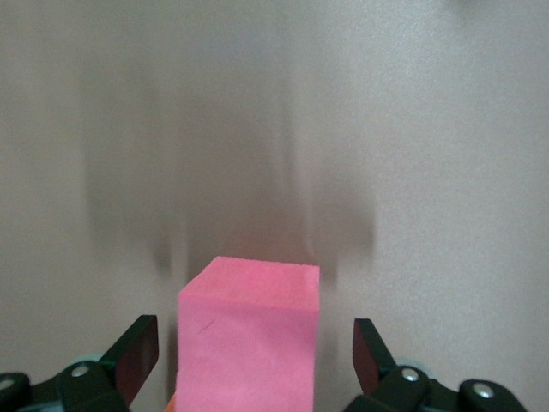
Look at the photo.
### So how far away from us is the spot at pixel (480, 267) in this picture?
The depth at the spot at pixel (480, 267) is 174 mm.

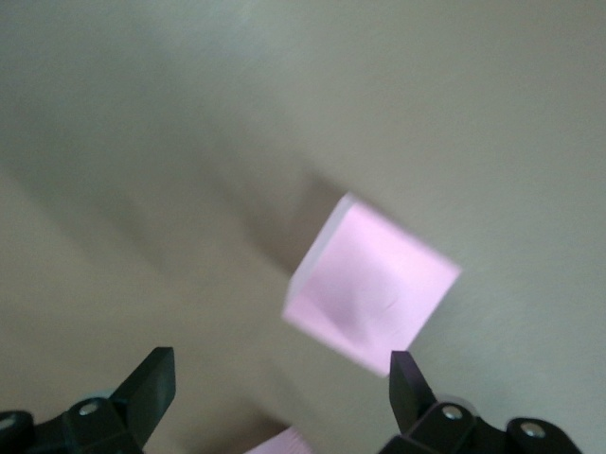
### So how far away from us is the spot at pixel (316, 196) in this picture?
The depth at the spot at pixel (316, 196) is 225 mm.

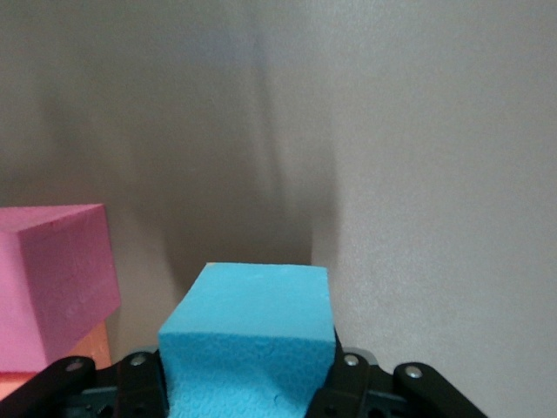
### So how far away from us is the spot at pixel (282, 260) in this picture?
The depth at the spot at pixel (282, 260) is 183 mm.

